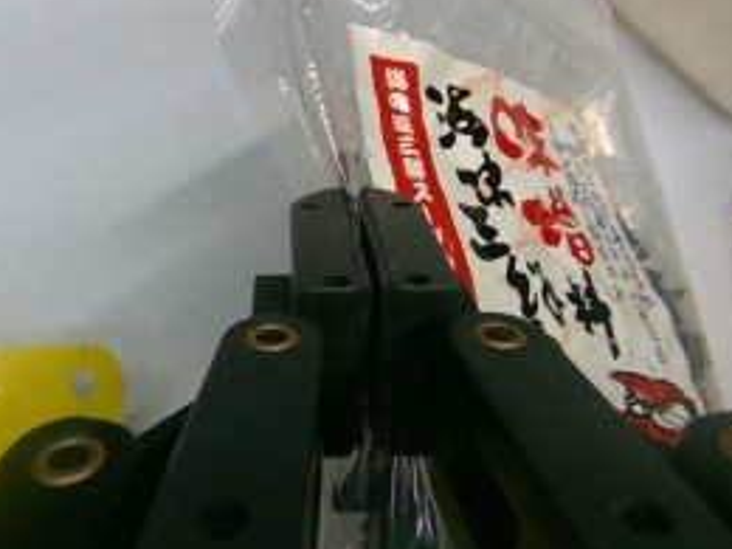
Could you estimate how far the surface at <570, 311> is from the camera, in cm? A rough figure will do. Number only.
14

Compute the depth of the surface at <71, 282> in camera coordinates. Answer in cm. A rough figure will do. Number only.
17

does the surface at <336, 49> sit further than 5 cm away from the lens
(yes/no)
Yes

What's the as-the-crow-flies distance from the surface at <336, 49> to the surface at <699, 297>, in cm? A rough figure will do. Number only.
18

